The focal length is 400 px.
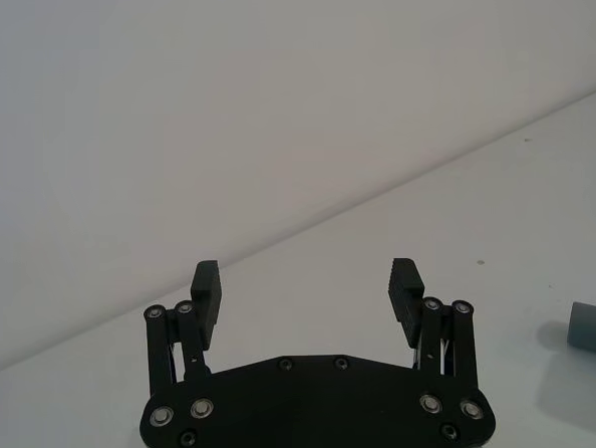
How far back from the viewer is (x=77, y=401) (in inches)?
11.97

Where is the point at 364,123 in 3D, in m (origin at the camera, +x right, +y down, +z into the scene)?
(0.080, -0.121, 0.478)

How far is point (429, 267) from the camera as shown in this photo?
1.231 feet

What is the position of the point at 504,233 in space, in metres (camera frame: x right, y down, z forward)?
(0.212, 0.010, 0.407)

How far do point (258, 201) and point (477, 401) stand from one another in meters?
0.367

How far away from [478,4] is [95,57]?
440 millimetres

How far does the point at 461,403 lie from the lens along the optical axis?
0.334ft

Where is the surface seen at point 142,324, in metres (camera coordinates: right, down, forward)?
(-0.150, 0.097, 0.376)

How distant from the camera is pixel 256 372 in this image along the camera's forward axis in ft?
0.358

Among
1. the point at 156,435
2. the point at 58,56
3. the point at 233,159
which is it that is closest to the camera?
the point at 156,435

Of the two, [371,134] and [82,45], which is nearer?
[82,45]

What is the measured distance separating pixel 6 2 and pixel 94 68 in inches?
2.70

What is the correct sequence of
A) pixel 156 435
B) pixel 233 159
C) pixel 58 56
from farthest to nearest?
pixel 233 159, pixel 58 56, pixel 156 435

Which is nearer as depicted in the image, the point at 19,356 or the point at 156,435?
the point at 156,435

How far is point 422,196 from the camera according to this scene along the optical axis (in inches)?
19.71

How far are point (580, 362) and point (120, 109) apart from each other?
0.407 meters

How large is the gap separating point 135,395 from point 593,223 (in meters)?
0.451

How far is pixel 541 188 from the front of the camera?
1.544ft

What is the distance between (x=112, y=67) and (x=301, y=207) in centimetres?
24.8

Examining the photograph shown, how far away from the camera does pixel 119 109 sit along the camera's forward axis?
0.348 m

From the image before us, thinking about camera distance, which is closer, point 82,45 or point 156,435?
point 156,435

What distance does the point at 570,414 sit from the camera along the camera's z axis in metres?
0.234

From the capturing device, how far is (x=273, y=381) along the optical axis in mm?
107
